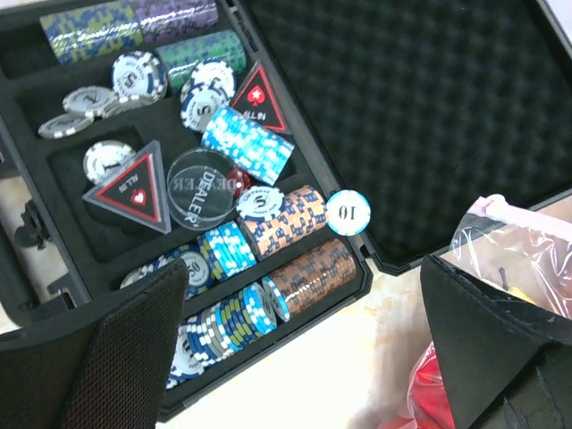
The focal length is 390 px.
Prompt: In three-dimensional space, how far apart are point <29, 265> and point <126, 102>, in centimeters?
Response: 15.0 cm.

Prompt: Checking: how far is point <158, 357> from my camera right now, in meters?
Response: 0.116 m.

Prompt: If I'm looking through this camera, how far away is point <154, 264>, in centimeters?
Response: 29.5 cm.

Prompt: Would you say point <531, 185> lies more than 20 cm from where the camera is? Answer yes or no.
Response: Yes.

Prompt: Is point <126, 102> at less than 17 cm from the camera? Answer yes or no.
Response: No.

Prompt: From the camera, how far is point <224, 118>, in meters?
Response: 0.305 m.

